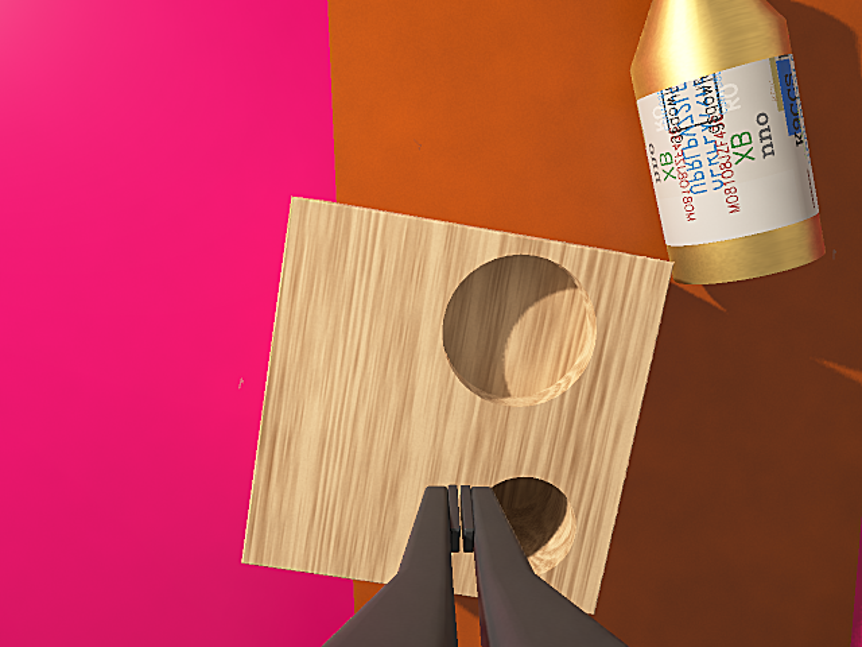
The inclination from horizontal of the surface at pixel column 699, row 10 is 37°.
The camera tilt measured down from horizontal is 81°.
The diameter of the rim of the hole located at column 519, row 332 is 2in.
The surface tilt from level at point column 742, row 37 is 1°.
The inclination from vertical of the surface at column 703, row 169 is 49°.
